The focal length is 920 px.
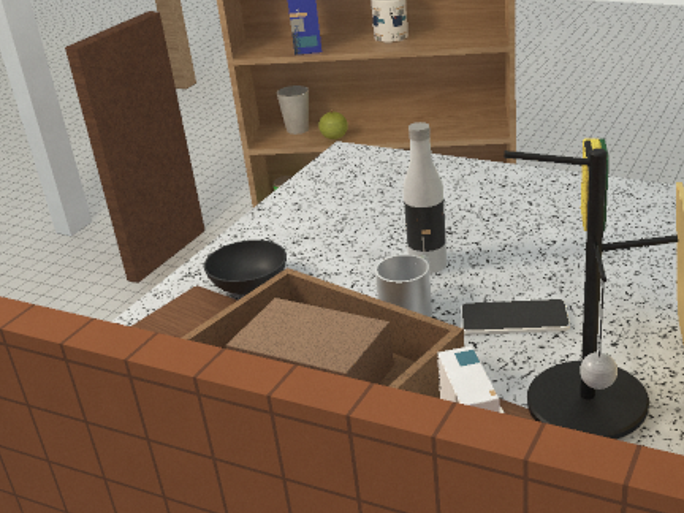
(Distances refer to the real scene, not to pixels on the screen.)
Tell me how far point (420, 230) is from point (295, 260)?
0.228 meters

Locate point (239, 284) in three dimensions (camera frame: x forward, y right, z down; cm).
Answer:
(136.9, -14.9, 4.1)

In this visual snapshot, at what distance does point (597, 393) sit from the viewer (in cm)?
110.0

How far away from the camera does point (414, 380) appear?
1.083 m

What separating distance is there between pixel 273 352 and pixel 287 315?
0.264 feet

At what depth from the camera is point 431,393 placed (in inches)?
44.23

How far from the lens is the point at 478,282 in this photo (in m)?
1.376

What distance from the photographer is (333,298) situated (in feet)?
4.166

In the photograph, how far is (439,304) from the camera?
133.6 cm

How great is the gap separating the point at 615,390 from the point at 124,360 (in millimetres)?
849

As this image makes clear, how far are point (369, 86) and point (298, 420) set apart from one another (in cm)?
224.8

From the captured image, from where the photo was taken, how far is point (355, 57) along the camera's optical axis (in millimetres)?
2308

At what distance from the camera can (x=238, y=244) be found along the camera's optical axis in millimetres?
1471

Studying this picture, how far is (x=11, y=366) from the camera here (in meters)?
0.415

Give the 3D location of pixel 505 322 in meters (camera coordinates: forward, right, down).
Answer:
(1.264, 0.228, 0.091)

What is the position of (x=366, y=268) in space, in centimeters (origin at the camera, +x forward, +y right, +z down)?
(144.8, 3.9, 1.9)
